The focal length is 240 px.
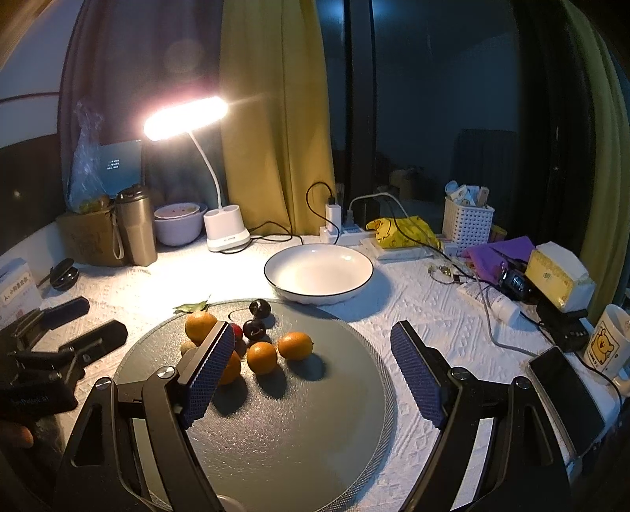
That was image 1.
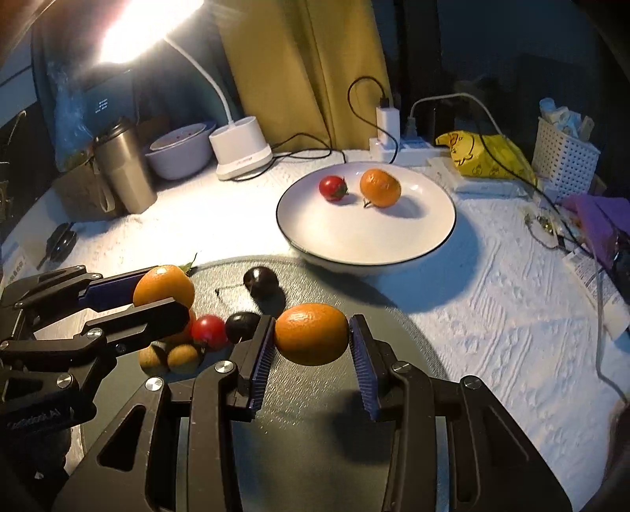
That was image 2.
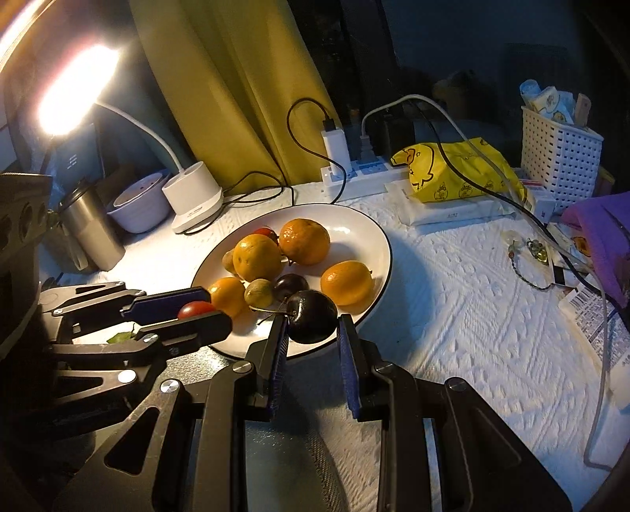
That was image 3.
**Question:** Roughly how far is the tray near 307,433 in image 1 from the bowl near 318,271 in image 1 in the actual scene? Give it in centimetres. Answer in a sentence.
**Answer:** The distance from the tray near 307,433 in image 1 to the bowl near 318,271 in image 1 is 28.4 centimetres.

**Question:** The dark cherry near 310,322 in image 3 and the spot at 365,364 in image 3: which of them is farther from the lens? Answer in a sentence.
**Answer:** Of the dark cherry near 310,322 in image 3 and the spot at 365,364 in image 3, the camera is farther from the dark cherry near 310,322 in image 3.

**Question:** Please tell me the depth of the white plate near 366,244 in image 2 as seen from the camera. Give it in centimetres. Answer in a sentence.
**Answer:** Along the camera's viewing axis, the white plate near 366,244 in image 2 is 21.8 centimetres out.

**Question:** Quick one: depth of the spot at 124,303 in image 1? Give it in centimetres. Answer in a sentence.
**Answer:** The estimated depth of the spot at 124,303 in image 1 from the camera is 32.1 centimetres.

